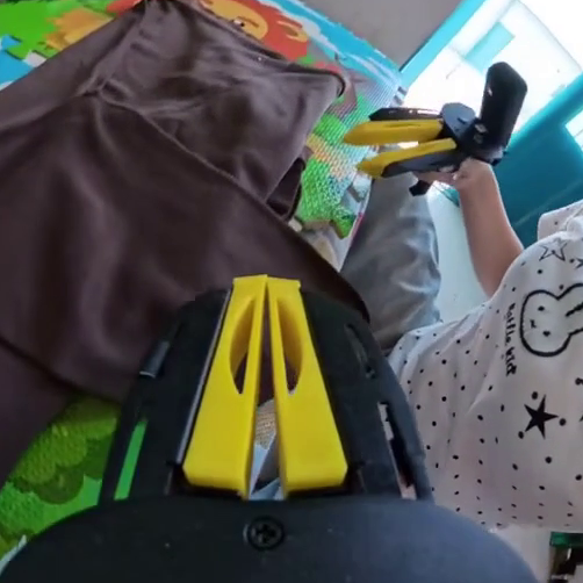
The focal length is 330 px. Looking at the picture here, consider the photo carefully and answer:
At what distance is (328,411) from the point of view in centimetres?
7.5

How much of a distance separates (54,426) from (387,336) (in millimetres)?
539

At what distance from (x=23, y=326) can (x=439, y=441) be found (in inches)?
18.01

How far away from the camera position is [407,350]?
54.4 cm

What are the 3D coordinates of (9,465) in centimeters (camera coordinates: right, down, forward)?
(-19.4, 12.6, 15.7)

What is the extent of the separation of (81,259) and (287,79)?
0.362 meters

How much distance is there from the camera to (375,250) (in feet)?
1.927

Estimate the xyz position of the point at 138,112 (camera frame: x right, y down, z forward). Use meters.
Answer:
(-0.161, -0.189, 0.290)

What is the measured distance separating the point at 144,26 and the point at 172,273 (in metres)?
0.443

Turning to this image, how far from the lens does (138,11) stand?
1.272 feet

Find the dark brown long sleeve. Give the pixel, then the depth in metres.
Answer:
(96,193), 0.253 metres

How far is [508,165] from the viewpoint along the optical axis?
5.794 feet

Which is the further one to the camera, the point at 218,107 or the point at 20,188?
the point at 218,107

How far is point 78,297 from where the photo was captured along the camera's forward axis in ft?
0.719

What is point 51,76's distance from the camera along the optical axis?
27.6 cm

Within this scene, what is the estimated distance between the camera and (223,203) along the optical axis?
0.302m

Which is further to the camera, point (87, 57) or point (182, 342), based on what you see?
point (87, 57)

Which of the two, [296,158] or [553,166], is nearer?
[296,158]
